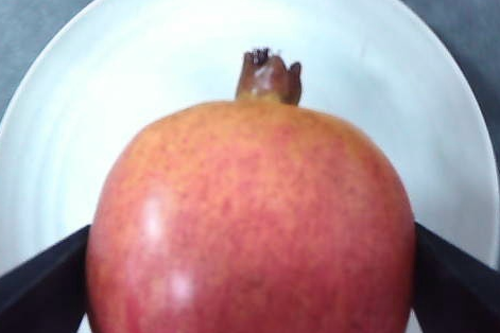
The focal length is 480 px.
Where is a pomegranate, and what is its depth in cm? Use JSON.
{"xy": [251, 252], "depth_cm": 8.4}
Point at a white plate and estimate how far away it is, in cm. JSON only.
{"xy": [153, 50], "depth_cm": 21.2}
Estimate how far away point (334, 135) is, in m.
0.102
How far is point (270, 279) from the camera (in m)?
0.083
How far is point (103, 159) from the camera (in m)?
0.208
